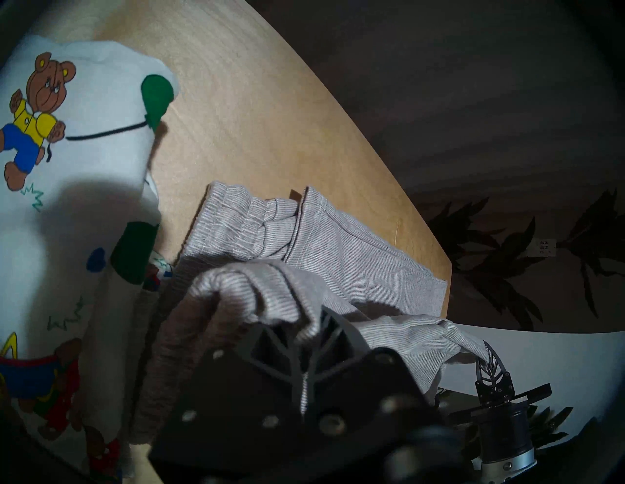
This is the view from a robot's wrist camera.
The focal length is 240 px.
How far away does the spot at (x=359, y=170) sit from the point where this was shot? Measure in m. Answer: 0.290 m
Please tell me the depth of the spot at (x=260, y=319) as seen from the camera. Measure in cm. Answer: 10.1 cm
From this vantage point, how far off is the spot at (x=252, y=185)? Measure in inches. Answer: 7.2 in
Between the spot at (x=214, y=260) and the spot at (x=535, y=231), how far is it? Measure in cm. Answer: 120.6 cm
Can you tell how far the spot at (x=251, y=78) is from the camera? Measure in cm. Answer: 18.3 cm
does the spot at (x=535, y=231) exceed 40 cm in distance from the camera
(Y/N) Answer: Y
